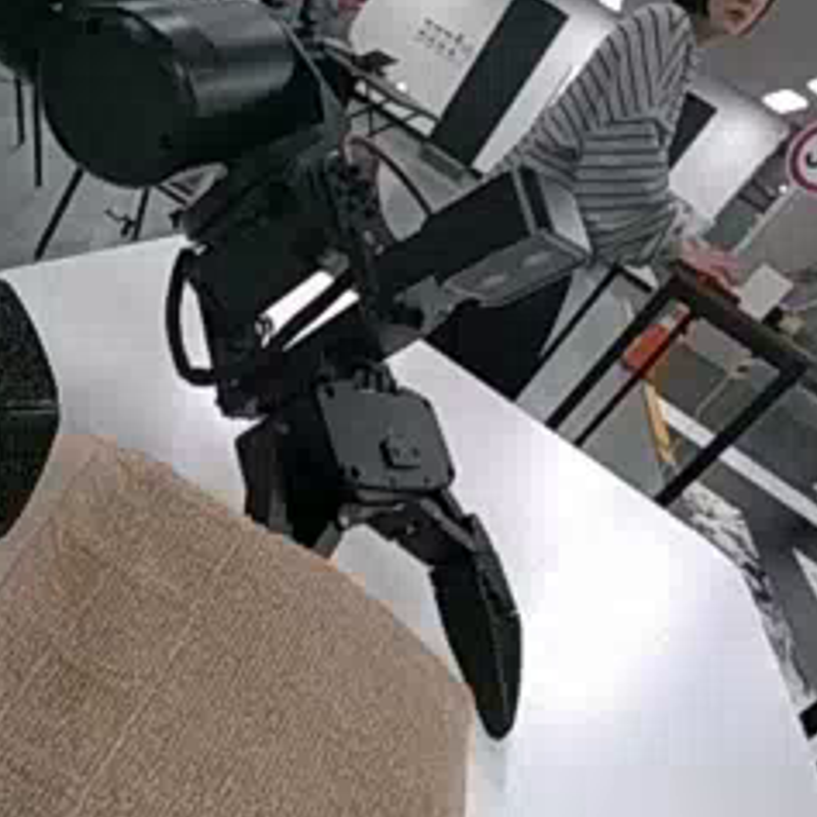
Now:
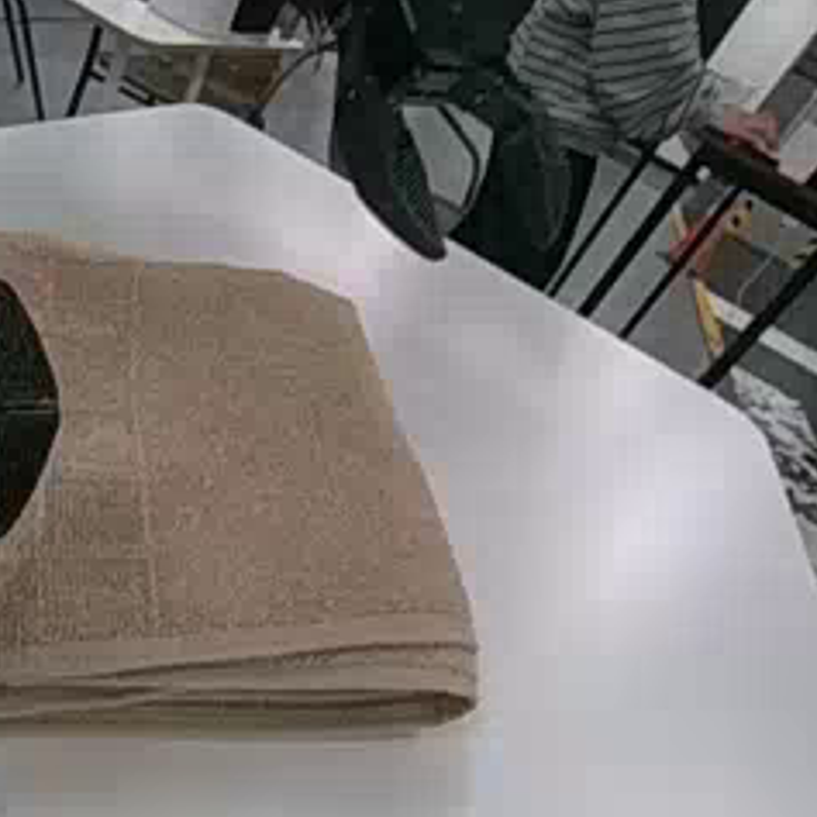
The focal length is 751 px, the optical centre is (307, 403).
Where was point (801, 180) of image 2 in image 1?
[758, 317]
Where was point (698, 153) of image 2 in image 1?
[668, 283]
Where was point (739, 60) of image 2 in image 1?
[688, 185]
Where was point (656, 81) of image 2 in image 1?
[633, 215]
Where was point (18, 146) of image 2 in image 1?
[108, 273]
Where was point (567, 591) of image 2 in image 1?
[606, 738]
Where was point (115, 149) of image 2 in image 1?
hidden
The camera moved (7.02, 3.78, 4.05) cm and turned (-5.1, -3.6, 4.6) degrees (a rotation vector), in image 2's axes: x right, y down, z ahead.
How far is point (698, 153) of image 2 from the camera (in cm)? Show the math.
In image 1: (668, 283)
Lens distortion: small
Corrected for the turn = (668, 283) rotated by (5.1, 3.6, -4.6) degrees = (722, 176)
Shift in x = 722 − 698 = 24 px
Pixels from centre = 722 − 307 = 415 px
Depth = (focal length × move right − pixels from centre × move ahead) / shift = (751 × 7.02 − 415 × 4.05) / 24 = (5272.02 − 1680.75) / 24 = 3591.27 / 24 = 149.6 cm
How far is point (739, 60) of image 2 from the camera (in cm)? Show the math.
In image 1: (688, 185)
Lens distortion: small
Corrected for the turn = (688, 185) rotated by (5.1, 3.6, -4.6) degrees = (740, 67)
Shift in y = 67 − 60 = 7 px, too small to triangulate
Depth by eye ≈ 686.5 cm
